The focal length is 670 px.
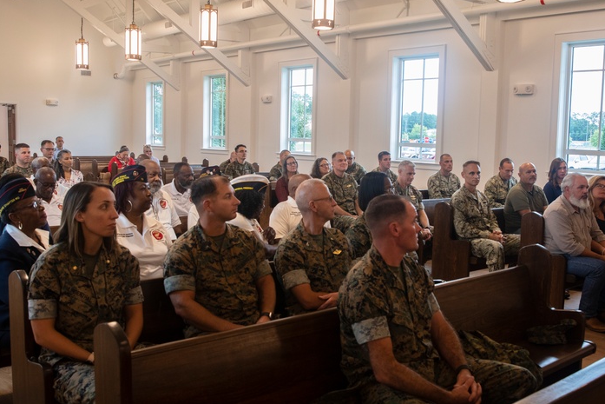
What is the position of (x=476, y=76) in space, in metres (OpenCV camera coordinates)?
(2.45, -1.76, 9.44)

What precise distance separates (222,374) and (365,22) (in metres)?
9.63

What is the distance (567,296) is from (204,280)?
4148 mm

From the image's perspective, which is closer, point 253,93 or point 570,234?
point 570,234

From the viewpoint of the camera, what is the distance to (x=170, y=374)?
193 centimetres

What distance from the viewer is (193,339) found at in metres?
2.01

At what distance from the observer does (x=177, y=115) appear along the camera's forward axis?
15.8 meters

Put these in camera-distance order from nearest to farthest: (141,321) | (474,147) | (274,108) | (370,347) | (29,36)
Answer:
(370,347) → (141,321) → (474,147) → (274,108) → (29,36)

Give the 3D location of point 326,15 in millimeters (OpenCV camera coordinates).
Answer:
(242, -1839, 6706)

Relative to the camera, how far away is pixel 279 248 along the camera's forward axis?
10.0 feet

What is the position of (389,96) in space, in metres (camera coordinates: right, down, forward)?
(1.37, -1.66, 10.66)

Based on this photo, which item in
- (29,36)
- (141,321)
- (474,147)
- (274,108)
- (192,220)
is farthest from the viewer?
(29,36)

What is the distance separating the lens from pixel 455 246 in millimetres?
5734

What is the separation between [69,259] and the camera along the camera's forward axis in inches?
97.5

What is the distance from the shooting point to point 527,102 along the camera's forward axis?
885 centimetres

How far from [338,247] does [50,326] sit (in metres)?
1.33

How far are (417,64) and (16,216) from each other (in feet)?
27.2

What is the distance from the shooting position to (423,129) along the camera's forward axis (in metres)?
10.5

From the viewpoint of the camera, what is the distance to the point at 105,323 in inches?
73.2

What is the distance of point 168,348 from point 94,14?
53.3ft

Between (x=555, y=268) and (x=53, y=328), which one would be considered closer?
(x=53, y=328)

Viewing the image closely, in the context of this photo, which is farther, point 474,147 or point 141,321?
point 474,147

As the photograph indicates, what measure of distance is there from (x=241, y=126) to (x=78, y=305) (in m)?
11.4
